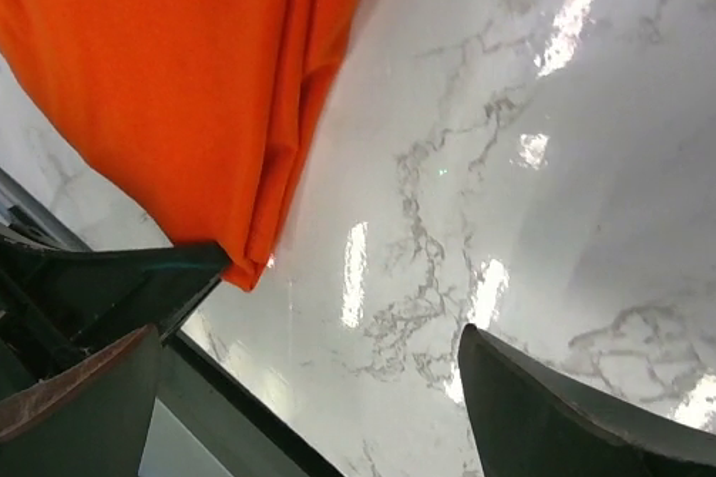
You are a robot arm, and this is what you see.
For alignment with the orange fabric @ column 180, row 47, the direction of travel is left.
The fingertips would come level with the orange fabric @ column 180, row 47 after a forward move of 0.107 metres.
